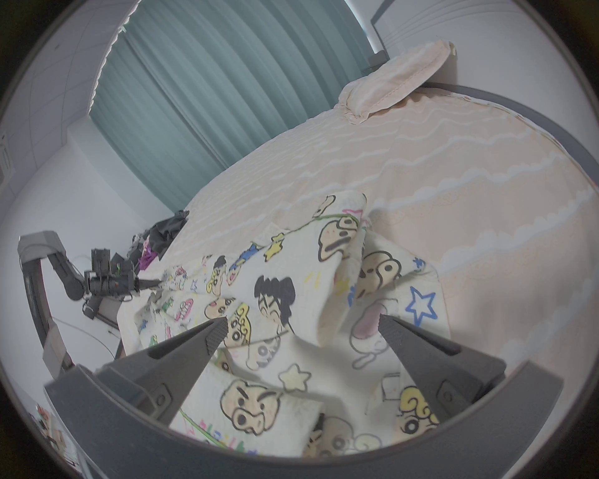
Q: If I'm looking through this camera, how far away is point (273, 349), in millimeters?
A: Roughly 119mm from the viewpoint.
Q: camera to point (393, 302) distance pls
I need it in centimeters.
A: Looks like 9.6cm.
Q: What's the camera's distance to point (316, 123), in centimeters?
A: Roughly 68.6cm from the viewpoint.
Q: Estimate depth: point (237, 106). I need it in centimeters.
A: Around 112.3cm.
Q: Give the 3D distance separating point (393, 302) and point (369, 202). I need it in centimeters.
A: 11.2cm or so.
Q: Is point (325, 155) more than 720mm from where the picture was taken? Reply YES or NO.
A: NO
